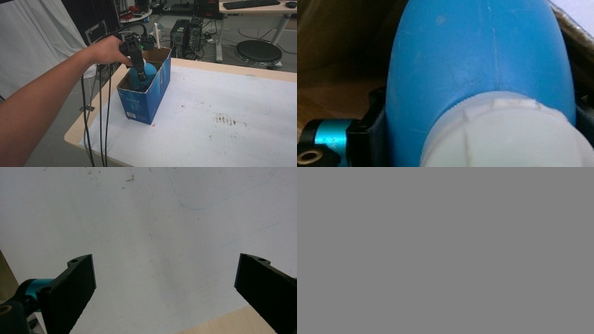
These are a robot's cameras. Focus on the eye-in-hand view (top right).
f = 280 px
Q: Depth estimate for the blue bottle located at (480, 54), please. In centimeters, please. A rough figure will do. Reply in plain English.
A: The depth of the blue bottle located at (480, 54) is 8 centimeters.
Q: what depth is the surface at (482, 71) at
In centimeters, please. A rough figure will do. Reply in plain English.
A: The distance from the camera to the surface at (482, 71) is 8 centimeters.
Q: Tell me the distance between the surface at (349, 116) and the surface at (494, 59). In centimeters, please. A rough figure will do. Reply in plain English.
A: The real-world distance between the surface at (349, 116) and the surface at (494, 59) is approximately 10 centimeters.
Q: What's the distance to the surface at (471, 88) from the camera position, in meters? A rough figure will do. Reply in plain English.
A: The surface at (471, 88) is at a depth of 0.08 meters.
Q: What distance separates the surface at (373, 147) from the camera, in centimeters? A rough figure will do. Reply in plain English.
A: In camera coordinates, the surface at (373, 147) has a depth of 8 centimeters.
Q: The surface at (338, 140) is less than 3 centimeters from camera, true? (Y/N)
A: N
